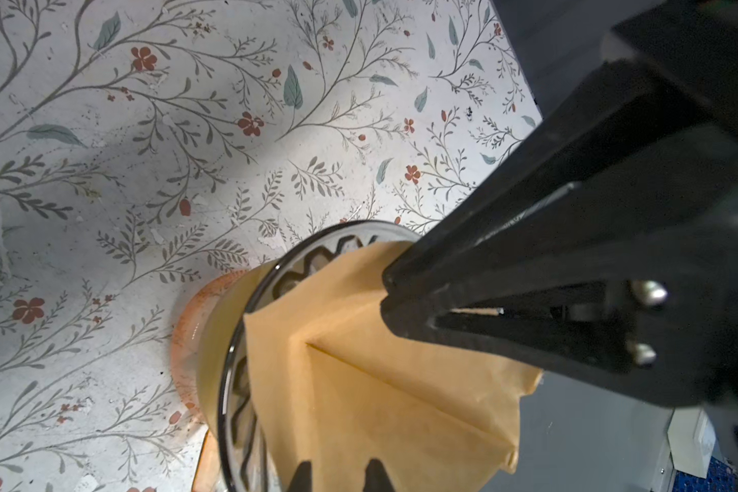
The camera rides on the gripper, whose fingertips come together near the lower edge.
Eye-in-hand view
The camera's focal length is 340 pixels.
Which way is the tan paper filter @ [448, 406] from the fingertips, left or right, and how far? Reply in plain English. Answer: Around 4.6 centimetres right.
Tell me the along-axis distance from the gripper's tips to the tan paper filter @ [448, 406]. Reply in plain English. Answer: Approx. 4.1 centimetres.
